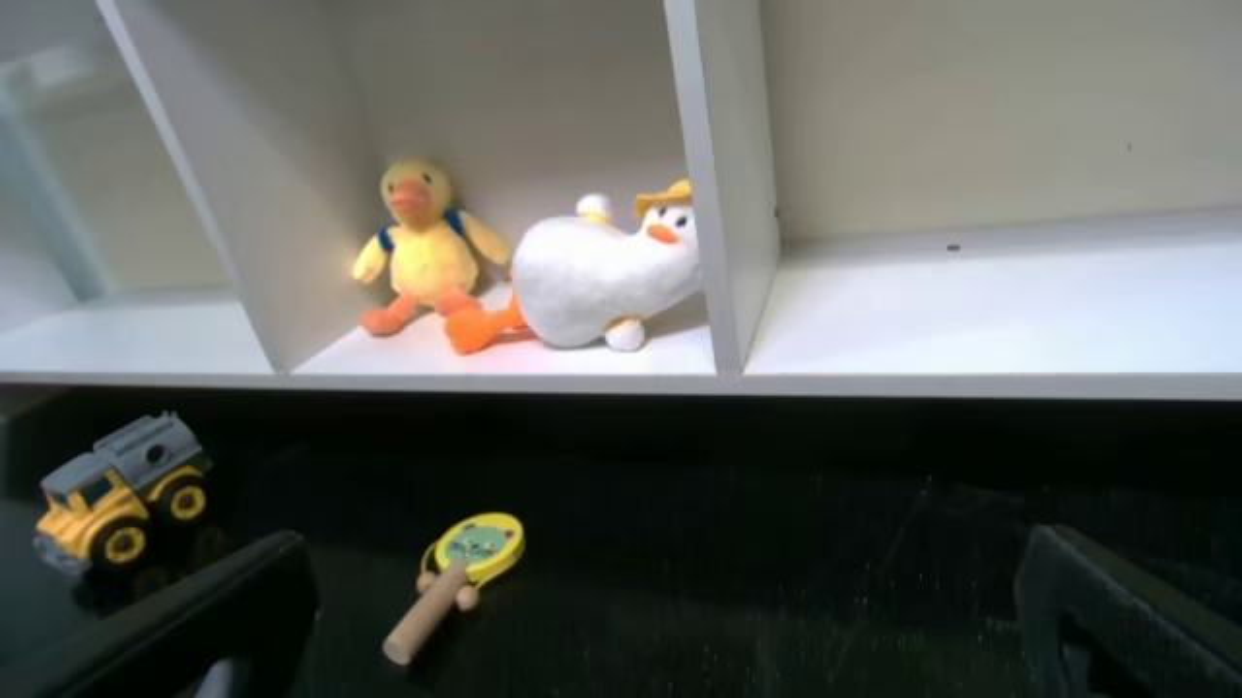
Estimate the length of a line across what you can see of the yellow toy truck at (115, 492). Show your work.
Real span ≈ 6.8 cm
Endpoints: (89, 454), (146, 539)
Apparent span = √((146 - 89)² + (539 - 454)²) = 102 px
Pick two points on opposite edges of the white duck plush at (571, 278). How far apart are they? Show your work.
Real span ≈ 7.4 cm
Endpoints: (562, 219), (582, 345)
Apparent span = √((582 - 562)² + (345 - 219)²) = 128 px
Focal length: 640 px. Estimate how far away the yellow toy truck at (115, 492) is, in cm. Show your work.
Depth = focal length × real span / apparent span = 640 × 6.8 / 102 = 42.7 cm
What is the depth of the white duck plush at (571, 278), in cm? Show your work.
Depth = focal length × real span / apparent span = 640 × 7.4 / 128 = 37.0 cm
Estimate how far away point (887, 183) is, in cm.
43.7
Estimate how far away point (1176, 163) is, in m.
0.384
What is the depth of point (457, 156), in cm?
49.7
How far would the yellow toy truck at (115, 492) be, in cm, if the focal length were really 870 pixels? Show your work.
Depth = focal length × real span / apparent span = 870 × 6.8 / 102 = 58.0 cm
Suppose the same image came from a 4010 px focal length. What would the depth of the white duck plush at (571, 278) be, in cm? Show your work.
Depth = focal length × real span / apparent span = 4010 × 7.4 / 128 = 231.8 cm
